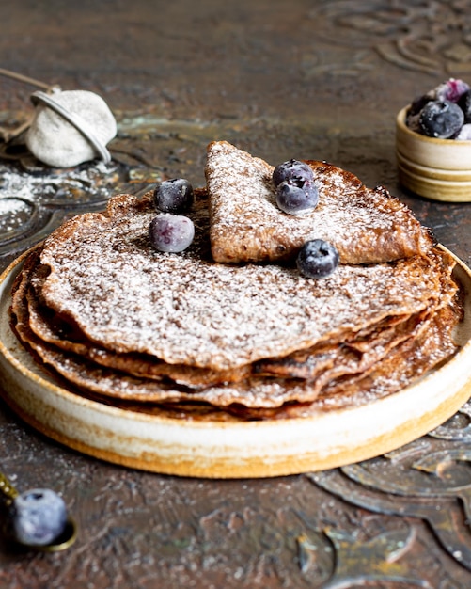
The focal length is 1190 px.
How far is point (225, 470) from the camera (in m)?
0.420
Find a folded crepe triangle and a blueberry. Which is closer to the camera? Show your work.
Folded crepe triangle: at (288, 233), depth ~ 47.6 cm
Blueberry: at (38, 517), depth ~ 39.3 cm
Compare the depths: 39.3 < 47.6
Closer: blueberry
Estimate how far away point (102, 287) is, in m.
0.469
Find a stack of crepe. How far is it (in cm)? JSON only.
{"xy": [241, 300], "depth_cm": 45.3}
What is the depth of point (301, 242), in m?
0.473
